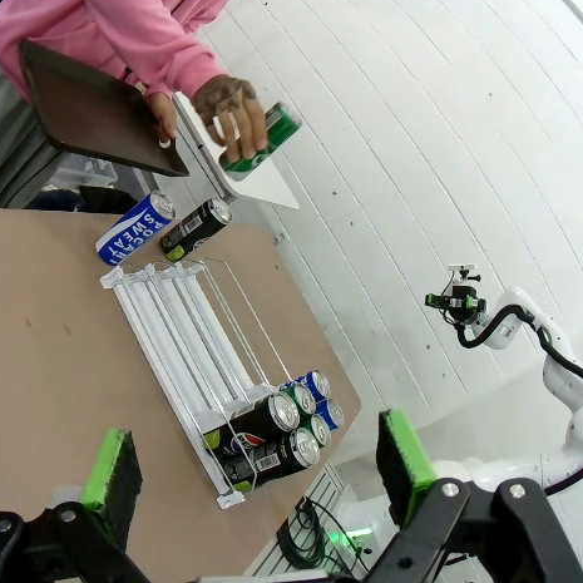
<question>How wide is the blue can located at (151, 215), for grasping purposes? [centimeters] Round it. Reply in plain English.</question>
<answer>Just about 5 cm.</answer>
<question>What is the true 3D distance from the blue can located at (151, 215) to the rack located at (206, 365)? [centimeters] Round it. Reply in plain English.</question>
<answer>roughly 26 cm</answer>
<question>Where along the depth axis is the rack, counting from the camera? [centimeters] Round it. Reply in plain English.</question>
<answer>About 73 cm.</answer>
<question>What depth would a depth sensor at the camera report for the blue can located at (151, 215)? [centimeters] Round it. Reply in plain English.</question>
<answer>Close to 62 cm.</answer>
